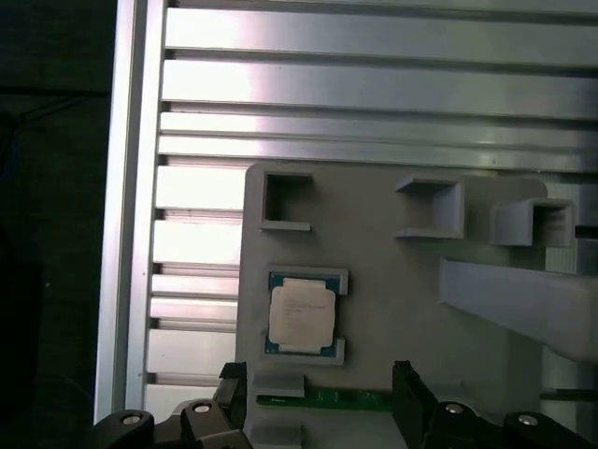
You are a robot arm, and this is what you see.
Relative to the camera, the cpu at column 302, row 317 sits at a depth of ten inches.
The spot at column 215, row 35 appears at a camera distance of eleven inches.
The camera's distance to the spot at column 403, row 184 comes out to ten inches.
The spot at column 322, row 256 lies at roughly ten inches from the camera.
Compared with the spot at column 508, row 282, the spot at column 301, row 71 is farther from the lens by four inches.
The spot at column 130, row 238 appears at a camera distance of eleven inches.
The camera depth at the spot at column 384, row 74 is eleven inches.
